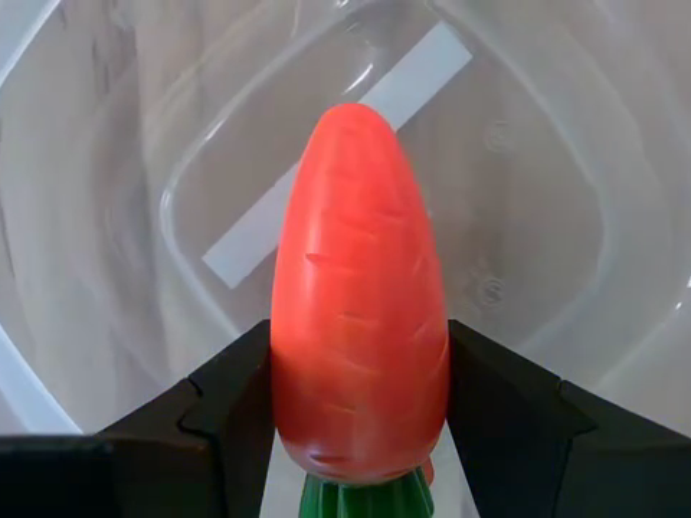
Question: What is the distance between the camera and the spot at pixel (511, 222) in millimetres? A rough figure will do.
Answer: The depth of the spot at pixel (511, 222) is 131 mm.

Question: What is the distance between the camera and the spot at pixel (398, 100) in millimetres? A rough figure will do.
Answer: The depth of the spot at pixel (398, 100) is 124 mm.

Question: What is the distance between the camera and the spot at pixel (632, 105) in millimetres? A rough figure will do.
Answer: The depth of the spot at pixel (632, 105) is 124 mm.

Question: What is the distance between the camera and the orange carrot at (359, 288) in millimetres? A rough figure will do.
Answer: The depth of the orange carrot at (359, 288) is 83 mm.

